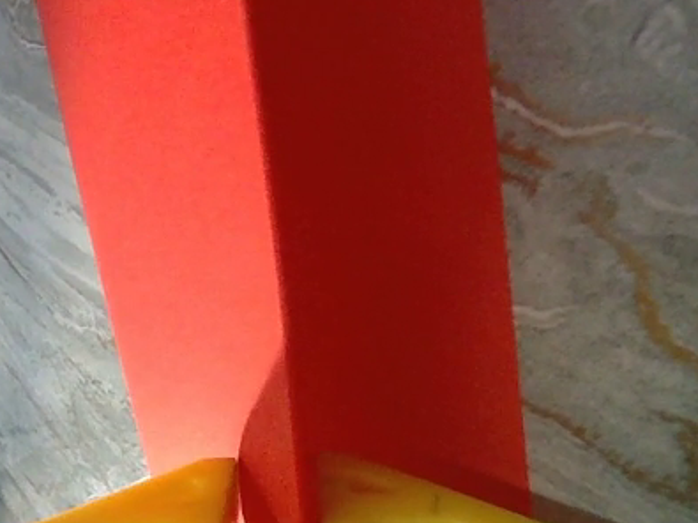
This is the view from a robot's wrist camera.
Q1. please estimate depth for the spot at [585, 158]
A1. 2.7 inches.

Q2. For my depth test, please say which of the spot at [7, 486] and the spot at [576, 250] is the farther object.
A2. The spot at [7, 486].

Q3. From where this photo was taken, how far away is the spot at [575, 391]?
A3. 3.1 inches.

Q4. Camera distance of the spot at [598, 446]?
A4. 3.2 inches.

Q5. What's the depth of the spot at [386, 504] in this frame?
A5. 3.0 inches.

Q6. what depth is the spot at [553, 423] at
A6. 3.3 inches.

